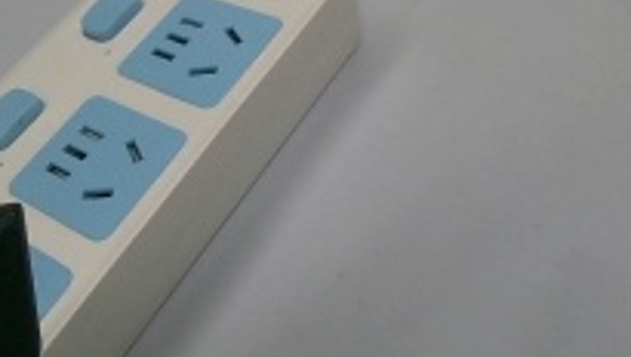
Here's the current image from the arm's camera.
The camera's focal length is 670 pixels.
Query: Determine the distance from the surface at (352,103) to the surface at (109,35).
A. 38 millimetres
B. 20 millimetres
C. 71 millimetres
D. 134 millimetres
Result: C
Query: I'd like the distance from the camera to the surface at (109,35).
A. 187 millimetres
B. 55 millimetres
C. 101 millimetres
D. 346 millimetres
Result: A
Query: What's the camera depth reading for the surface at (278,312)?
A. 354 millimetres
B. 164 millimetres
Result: B
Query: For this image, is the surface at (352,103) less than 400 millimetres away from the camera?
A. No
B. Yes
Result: B
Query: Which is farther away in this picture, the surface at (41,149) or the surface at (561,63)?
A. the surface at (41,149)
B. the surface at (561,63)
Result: B
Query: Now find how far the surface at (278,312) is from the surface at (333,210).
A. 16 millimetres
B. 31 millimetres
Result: B
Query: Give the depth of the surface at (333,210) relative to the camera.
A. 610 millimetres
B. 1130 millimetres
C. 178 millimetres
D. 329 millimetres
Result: C
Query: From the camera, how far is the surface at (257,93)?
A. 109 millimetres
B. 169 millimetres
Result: B
